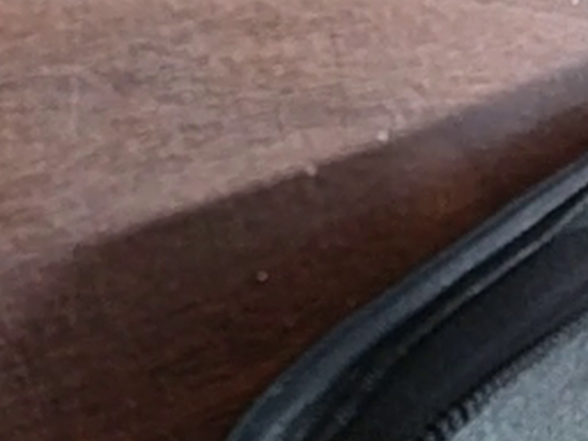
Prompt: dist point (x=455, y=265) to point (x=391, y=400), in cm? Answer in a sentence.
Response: A straight line from point (x=455, y=265) to point (x=391, y=400) would be 2.2 cm long.

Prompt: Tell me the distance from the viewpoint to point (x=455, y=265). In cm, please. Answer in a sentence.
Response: The distance between the lens and point (x=455, y=265) is 10.1 cm.

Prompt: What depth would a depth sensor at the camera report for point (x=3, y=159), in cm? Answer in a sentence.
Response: The camera is separated from point (x=3, y=159) by 8.3 cm.

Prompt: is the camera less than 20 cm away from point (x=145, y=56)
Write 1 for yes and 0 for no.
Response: 1

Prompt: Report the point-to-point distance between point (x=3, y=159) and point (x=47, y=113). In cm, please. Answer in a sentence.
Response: As the crow flies, point (x=3, y=159) to point (x=47, y=113) is 0.7 cm.

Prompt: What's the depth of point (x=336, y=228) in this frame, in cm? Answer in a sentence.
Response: Looking through the camera, point (x=336, y=228) is about 10.4 cm away.

